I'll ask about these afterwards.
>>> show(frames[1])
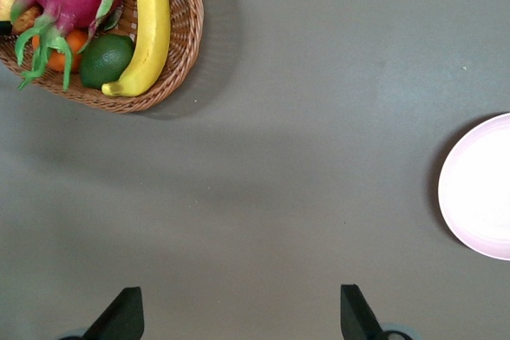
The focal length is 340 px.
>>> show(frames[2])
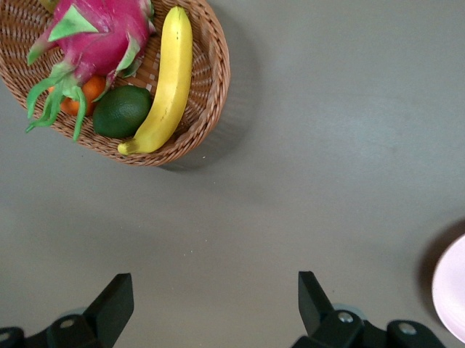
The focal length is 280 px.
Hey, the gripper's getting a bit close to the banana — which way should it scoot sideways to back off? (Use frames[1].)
Right
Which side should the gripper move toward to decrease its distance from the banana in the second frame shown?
Left
